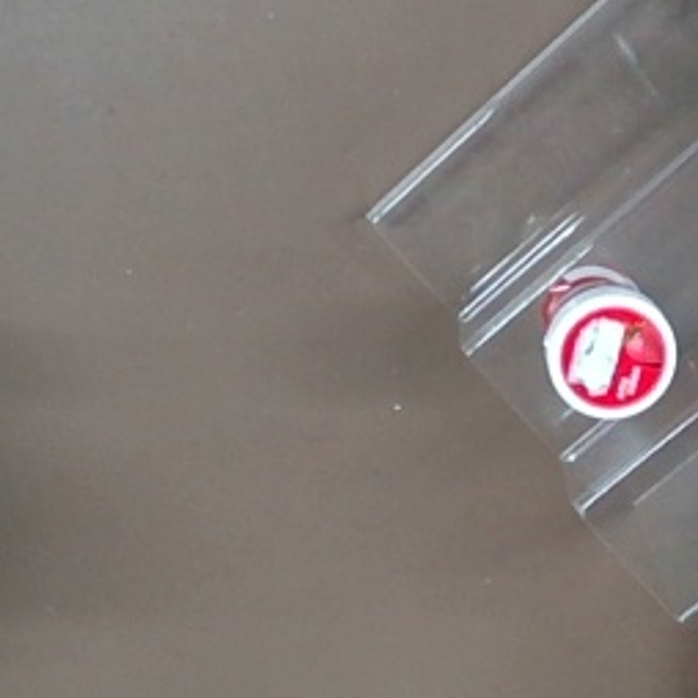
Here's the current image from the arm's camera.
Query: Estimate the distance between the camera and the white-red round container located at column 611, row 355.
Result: Around 41.3 centimeters.
